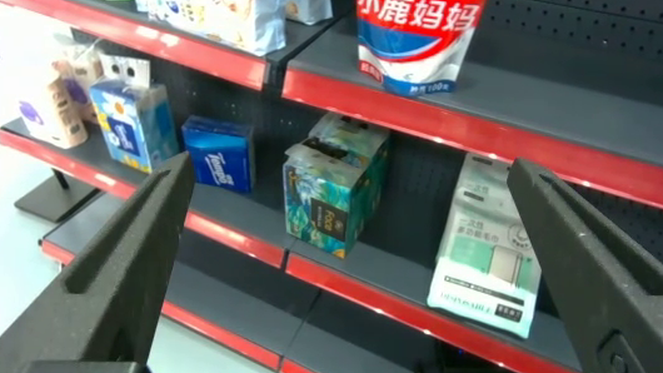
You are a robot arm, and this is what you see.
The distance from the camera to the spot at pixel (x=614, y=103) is 52.4 cm.
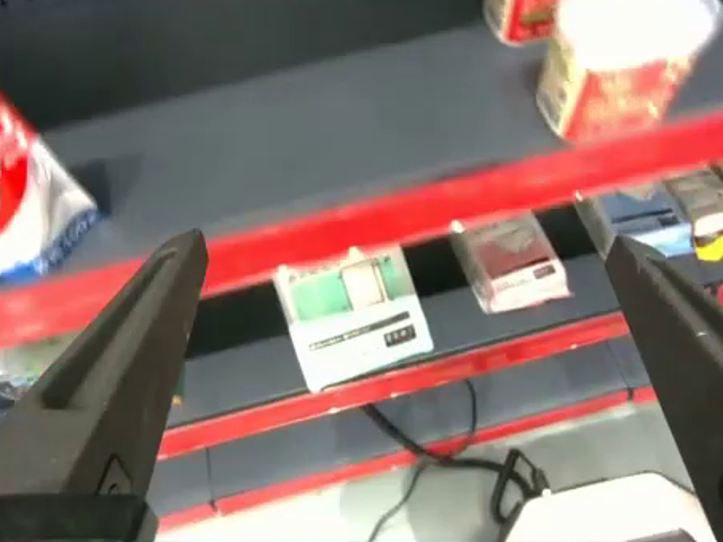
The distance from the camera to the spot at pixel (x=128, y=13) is 47.2 cm.
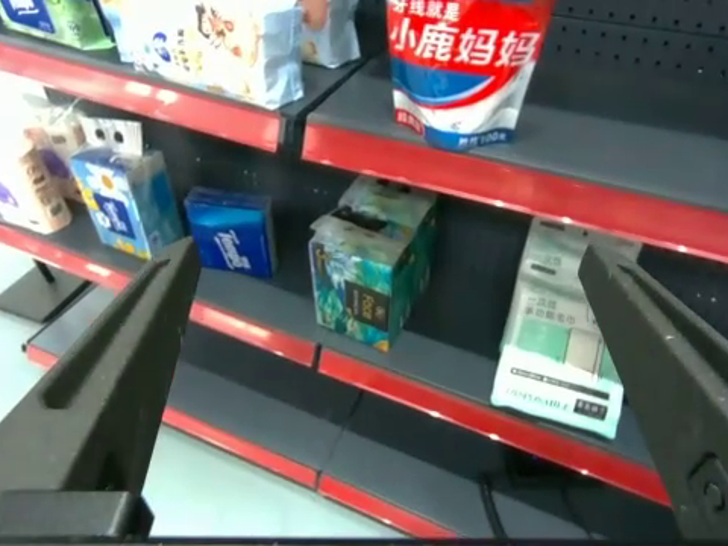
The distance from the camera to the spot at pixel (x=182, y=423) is 106.7 cm.
